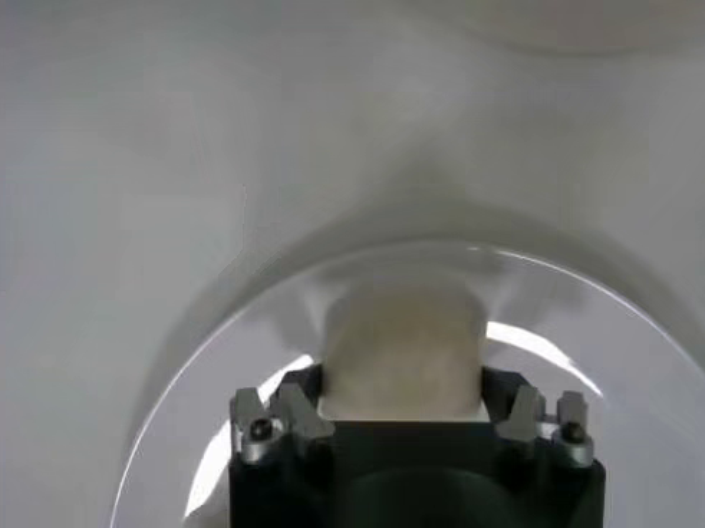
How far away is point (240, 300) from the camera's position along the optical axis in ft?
0.811

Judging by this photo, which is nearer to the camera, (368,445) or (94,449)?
(368,445)

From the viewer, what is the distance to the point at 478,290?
0.737 feet

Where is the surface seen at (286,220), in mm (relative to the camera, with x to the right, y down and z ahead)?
(-33, -22, 246)

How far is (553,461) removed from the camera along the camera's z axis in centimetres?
14.8

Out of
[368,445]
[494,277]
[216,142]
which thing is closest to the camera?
[368,445]

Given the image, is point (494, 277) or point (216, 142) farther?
point (216, 142)

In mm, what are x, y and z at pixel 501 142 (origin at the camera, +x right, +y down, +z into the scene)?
(77, -62, 241)

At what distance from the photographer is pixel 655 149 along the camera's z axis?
237 mm

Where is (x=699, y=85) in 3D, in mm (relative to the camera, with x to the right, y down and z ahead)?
(180, -93, 236)

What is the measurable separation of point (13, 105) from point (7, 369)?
0.136 m

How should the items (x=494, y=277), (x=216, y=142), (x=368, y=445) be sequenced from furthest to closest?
(x=216, y=142) → (x=494, y=277) → (x=368, y=445)

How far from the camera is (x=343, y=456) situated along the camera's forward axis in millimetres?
148

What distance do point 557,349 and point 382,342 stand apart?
0.087m

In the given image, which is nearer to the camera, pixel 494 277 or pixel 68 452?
pixel 494 277

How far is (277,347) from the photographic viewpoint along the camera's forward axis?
0.755 ft

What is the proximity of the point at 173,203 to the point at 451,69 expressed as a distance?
15.8cm

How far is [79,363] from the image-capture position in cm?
25.2

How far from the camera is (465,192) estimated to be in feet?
0.793

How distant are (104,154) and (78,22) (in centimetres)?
6.9

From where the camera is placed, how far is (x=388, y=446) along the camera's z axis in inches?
6.03

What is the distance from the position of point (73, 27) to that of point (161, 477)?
0.230 meters
